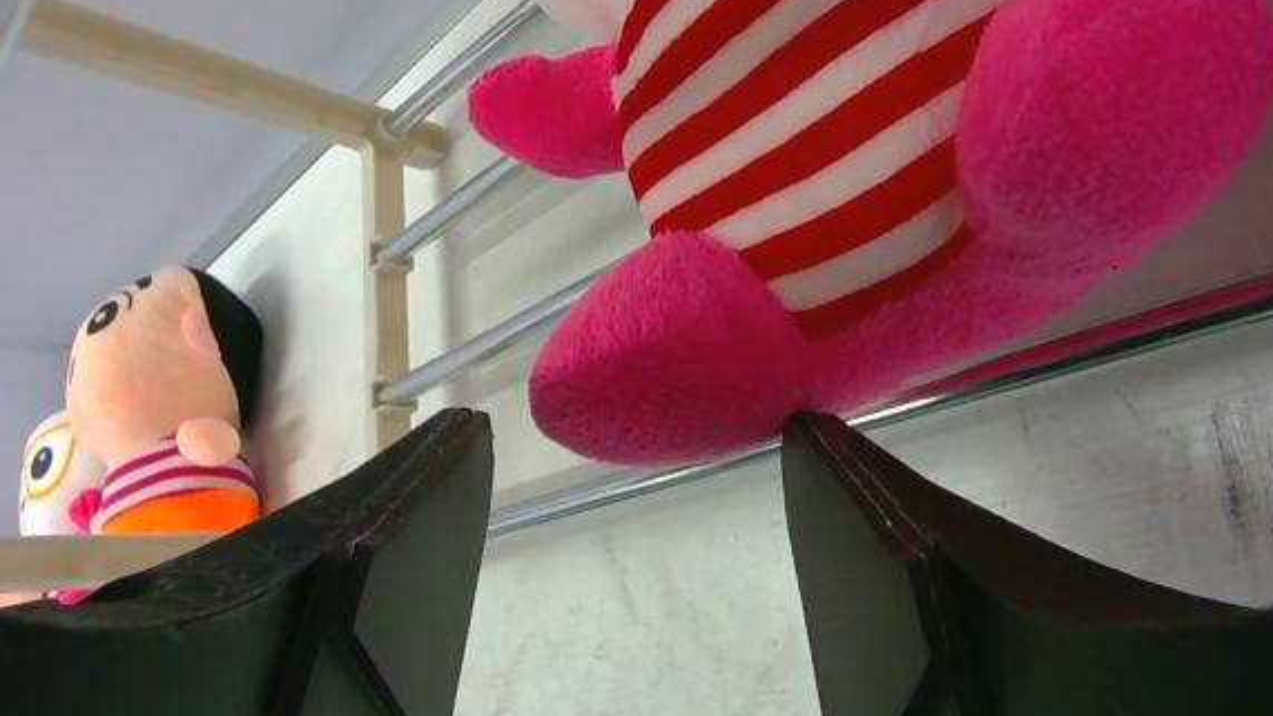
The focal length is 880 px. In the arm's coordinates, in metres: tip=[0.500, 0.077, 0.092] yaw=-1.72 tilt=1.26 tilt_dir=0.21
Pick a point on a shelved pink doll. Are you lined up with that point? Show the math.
Shelved pink doll: at (897, 108)
Going straight down, the gripper lands at: (620, 417)
Gap right in the image ~ 0.053 m
Gap up in the image ~ 0.040 m
Image right, in the arm's axes = (cos(yaw), sin(yaw)) = (cos(-1.72), sin(-1.72)) = (-0.149, -0.989)
Image up, in the arm's axes = (-sin(yaw), cos(yaw)) = (0.989, -0.149)
Move = gap right * image right + gap up * image up = 0.053 * (-0.149, -0.989) + 0.040 * (0.989, -0.149) = (0.032, -0.058) m
Target = tip + move = (0.500, 0.077) + (0.032, -0.058) = (0.532, 0.019) m
Length of the move = sqrt(0.032**2 + (-0.058)**2) = 0.066 m
Lined up (within 0.02 m)? 0.066 >= 0.02, so no
